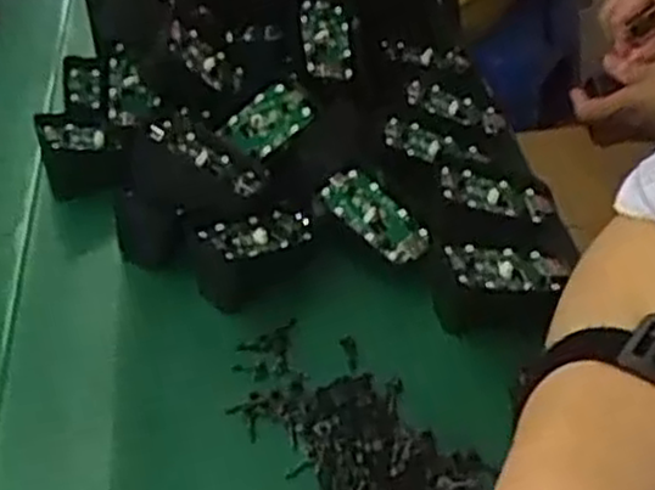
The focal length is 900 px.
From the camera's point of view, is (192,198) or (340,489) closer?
(340,489)

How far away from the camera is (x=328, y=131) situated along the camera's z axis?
50.8 centimetres

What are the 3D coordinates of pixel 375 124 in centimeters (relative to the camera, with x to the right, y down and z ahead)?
(2.8, -7.0, 52.0)

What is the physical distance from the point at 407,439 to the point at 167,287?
0.156 metres

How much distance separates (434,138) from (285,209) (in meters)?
0.103

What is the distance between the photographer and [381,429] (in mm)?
396

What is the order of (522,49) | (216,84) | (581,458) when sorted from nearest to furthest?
(581,458)
(216,84)
(522,49)

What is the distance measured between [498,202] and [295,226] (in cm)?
11.0

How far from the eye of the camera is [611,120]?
2.589 ft

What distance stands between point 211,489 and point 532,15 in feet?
3.029

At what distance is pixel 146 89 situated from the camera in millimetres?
527

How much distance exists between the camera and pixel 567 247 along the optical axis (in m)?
0.467

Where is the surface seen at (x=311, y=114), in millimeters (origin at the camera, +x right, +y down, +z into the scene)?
(-9, -75, 510)

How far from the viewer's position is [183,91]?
0.518 metres

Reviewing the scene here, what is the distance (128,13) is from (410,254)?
0.827 ft

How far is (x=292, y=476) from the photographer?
387mm

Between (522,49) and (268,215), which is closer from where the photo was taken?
(268,215)

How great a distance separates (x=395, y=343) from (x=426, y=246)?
5.5 cm

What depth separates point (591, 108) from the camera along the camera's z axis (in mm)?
806

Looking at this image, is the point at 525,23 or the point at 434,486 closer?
the point at 434,486

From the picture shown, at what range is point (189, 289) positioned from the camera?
47.3cm

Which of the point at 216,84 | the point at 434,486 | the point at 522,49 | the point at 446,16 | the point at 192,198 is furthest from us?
the point at 522,49

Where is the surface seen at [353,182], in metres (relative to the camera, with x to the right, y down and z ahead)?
(0.014, -0.034, 0.482)
